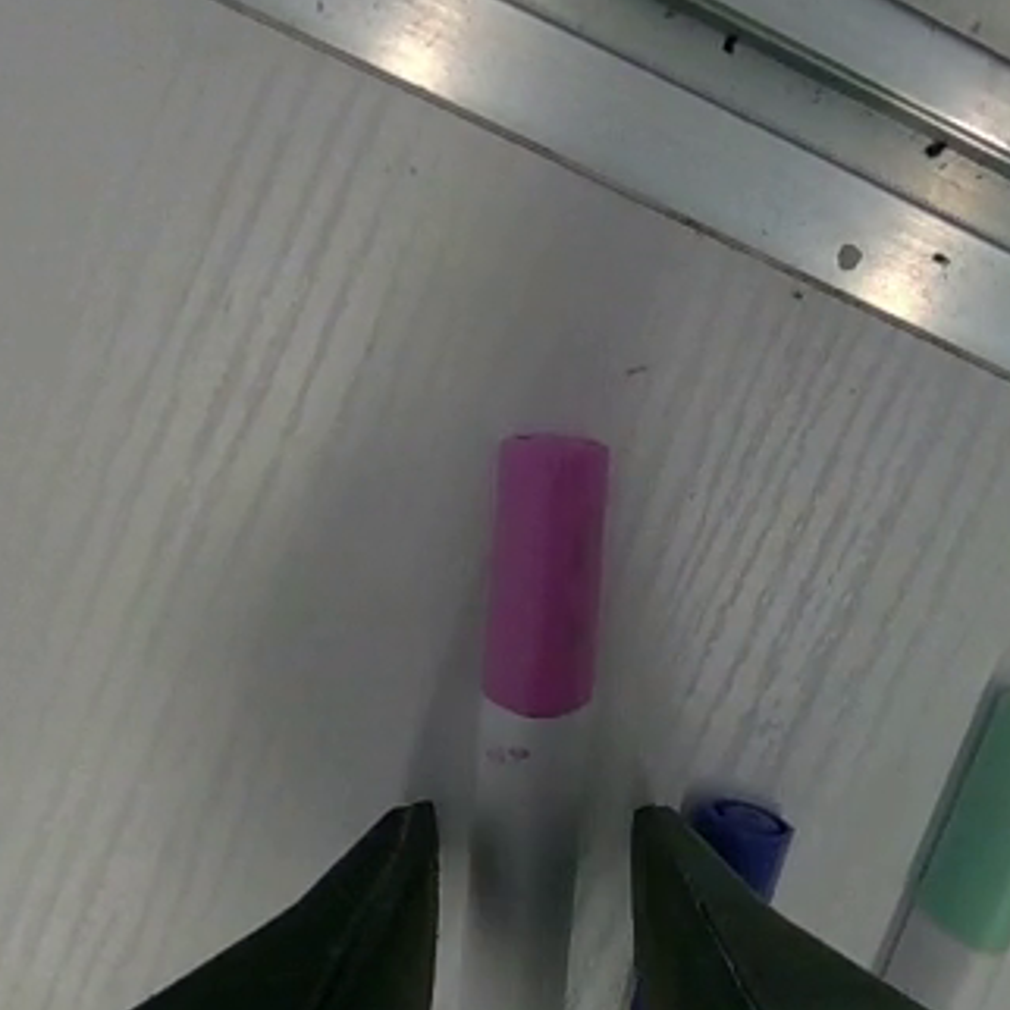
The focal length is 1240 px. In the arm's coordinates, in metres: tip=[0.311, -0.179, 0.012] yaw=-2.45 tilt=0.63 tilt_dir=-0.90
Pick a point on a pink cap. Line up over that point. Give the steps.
Pink cap: at (550, 472)
Going straight down, the gripper lands at: (531, 795)
Gap right in the image ≈ 0.002 m
Gap up in the image ≈ 0.039 m
Image right, in the arm's axes = (cos(yaw), sin(yaw)) = (cos(-2.45), sin(-2.45)) = (-0.770, -0.638)
Image up, in the arm's axes = (-sin(yaw), cos(yaw)) = (0.638, -0.770)
Move = gap right × image right + gap up × image up = 0.002 × (-0.770, -0.638) + 0.039 × (0.638, -0.770) = (0.023, -0.031) m
Goal = tip + move = (0.311, -0.179) + (0.023, -0.031) = (0.334, -0.210) m
Length of the move = √(0.023² + (-0.031)²) = 0.039 m
Lined up before moving (within 0.02 m)? 0.039 ≥ 0.02, so no
